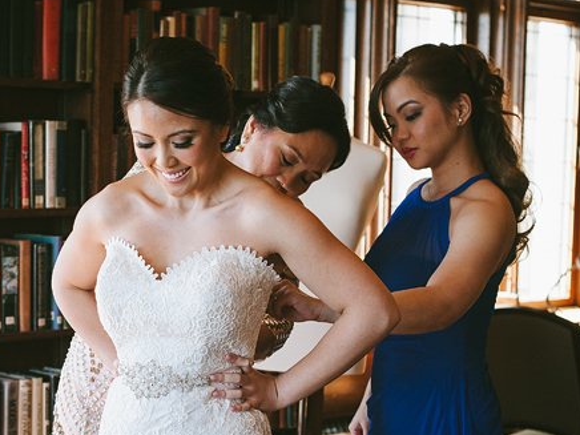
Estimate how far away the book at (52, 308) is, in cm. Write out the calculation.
Opposite edges: (38, 234), (41, 328)
Actual size: about 29.5 cm
Apparent size = sqrt((41 - 38)^2 + (328 - 234)^2) = 94 px
Focal length: about 990 px
Distance from the camera = focal length * actual size / apparent size = 990 * 29.5 / 94 = 310.7 cm
